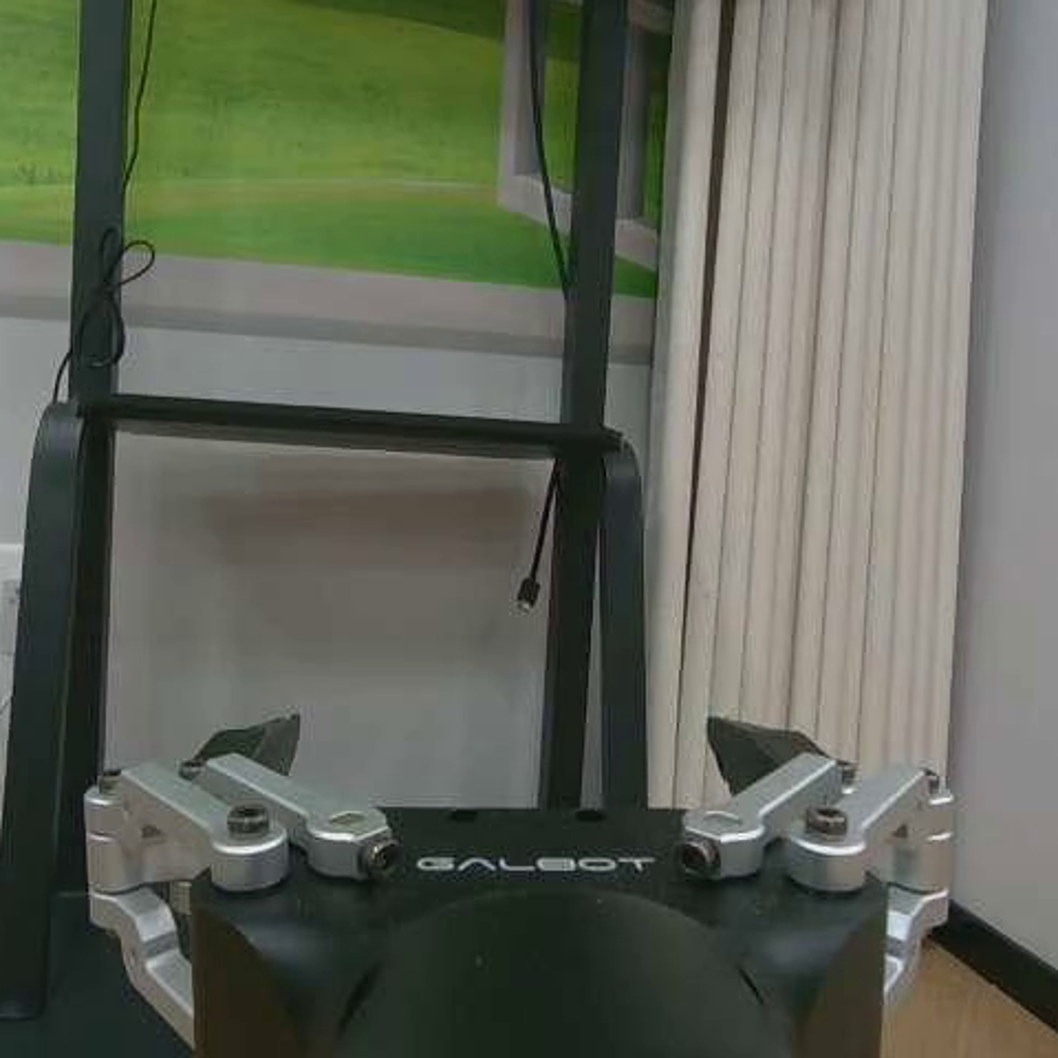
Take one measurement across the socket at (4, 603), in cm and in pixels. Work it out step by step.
Real span ≈ 12.5 cm
Edge pixels: (0, 653), (10, 543)
Apparent span = √((10 - 0)² + (653 - 543)²) = 110 px
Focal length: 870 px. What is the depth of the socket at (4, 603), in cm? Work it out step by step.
Distance = focal length · real span / apparent span = 870 · 12.5 / 110 = 98.9 cm
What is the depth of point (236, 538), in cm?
101.0
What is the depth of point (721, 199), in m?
0.943
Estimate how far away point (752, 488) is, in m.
0.957
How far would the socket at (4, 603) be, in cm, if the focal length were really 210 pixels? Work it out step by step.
Distance = focal length · real span / apparent span = 210 · 12.5 / 110 = 23.9 cm
